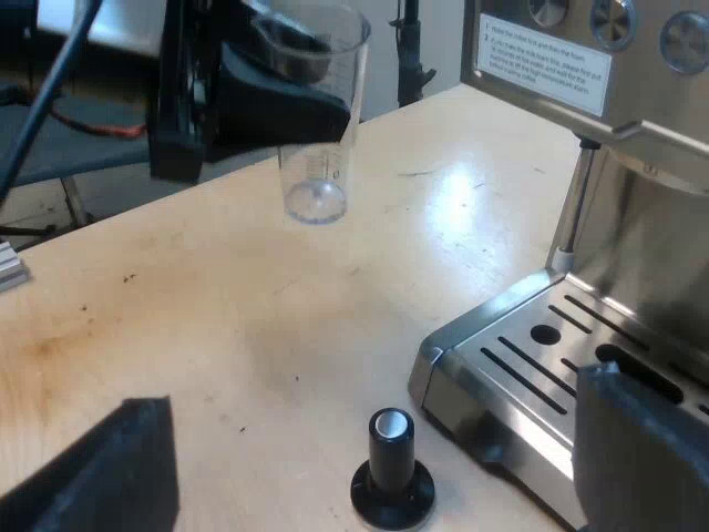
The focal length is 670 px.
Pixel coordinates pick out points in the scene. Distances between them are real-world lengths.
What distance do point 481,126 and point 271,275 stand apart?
333 mm

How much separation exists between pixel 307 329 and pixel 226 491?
0.146 meters

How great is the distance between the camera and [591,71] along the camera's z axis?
0.264 metres

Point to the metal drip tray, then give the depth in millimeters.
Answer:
[521, 360], 415 millimeters

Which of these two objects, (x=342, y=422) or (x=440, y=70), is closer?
(x=342, y=422)

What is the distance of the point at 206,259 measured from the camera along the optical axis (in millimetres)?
597

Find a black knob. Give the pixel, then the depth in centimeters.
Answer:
(390,472), 37.2 centimeters

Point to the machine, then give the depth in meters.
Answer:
[555, 55], 0.275 meters

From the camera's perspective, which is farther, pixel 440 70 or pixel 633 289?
pixel 440 70

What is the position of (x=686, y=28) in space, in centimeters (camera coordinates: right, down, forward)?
(10.7, -8.3, 22.7)

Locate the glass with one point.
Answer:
(320, 150)

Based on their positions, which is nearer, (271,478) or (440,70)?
(271,478)

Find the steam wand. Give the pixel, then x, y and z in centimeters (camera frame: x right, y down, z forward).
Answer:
(574, 211), at (12.9, -4.1, 41.9)

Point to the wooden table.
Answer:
[222,310]

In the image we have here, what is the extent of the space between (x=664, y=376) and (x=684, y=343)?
0.031 meters

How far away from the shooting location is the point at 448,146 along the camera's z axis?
73.9cm

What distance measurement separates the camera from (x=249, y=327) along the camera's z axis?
0.528 meters

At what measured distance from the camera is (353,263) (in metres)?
0.586

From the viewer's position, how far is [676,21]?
9.01 inches

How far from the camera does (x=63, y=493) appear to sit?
0.075m

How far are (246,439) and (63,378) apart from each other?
151 mm

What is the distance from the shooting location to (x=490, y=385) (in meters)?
0.401

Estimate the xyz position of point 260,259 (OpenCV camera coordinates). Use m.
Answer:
(-0.091, -0.016, 0.594)
